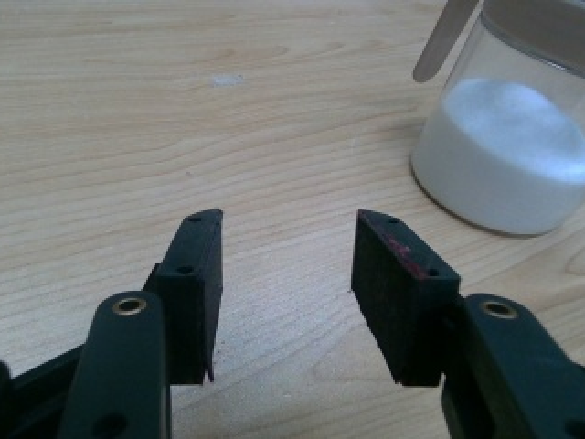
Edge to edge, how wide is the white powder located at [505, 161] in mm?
75

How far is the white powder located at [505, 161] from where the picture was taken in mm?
163

